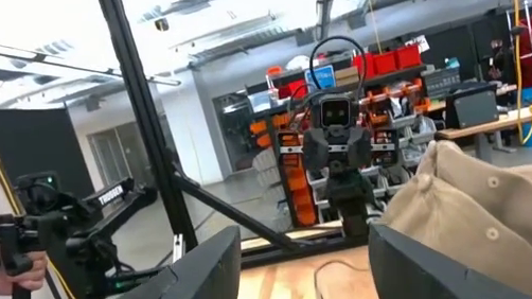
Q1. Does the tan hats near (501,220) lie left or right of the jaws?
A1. Right.

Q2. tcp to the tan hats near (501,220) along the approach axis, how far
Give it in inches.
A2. 5.3 inches.

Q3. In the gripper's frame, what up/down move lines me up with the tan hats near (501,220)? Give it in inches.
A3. 2.5 inches down.

